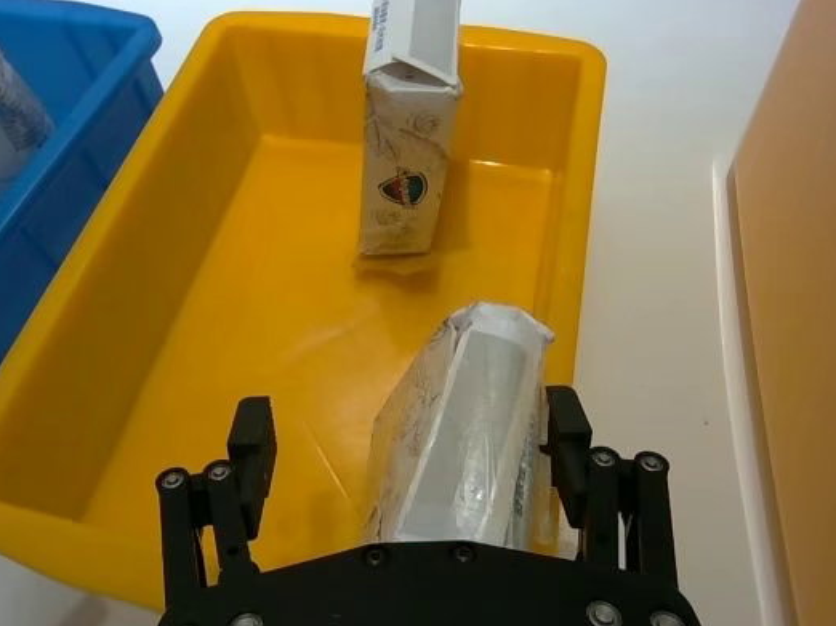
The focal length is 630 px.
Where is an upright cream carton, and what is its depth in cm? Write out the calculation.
Pixel: (407, 152)
Endpoints: (366, 109), (456, 112)
Apparent size = sqrt((456 - 366)**2 + (112 - 109)**2) = 90 px
Physical size ~ 3.1 cm
Depth = focal length * physical size / apparent size = 630 * 3.1 / 90 = 21.7 cm
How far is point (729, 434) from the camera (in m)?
0.25
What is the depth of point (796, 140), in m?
0.23
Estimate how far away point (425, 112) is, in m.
0.22
